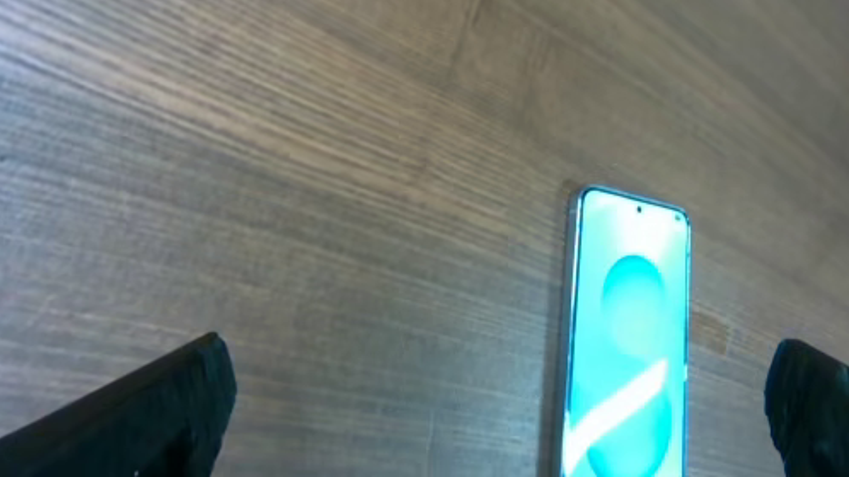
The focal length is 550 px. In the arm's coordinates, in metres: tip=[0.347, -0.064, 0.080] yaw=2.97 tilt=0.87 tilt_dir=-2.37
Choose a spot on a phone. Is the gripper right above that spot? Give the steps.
Phone: at (628, 288)
Going straight down, the gripper lands at: (332, 330)
Gap right in the image ≈ 0.124 m
Gap up in the image ≈ 0.014 m
Image right, in the arm's axes = (cos(yaw), sin(yaw)) = (cos(2.97), sin(2.97)) = (-0.985, 0.171)
Image up, in the arm's axes = (-sin(yaw), cos(yaw)) = (-0.171, -0.985)
Move = gap right × image right + gap up × image up = 0.124 × (-0.985, 0.171) + 0.014 × (-0.171, -0.985) = (-0.125, 0.007) m
Target = tip + move = (0.347, -0.064) + (-0.125, 0.007) = (0.222, -0.057) m
Distance to move = √((-0.125)² + 0.007²) = 0.125 m
Lined up (within 0.02 m)? 0.125 ≥ 0.02, so no
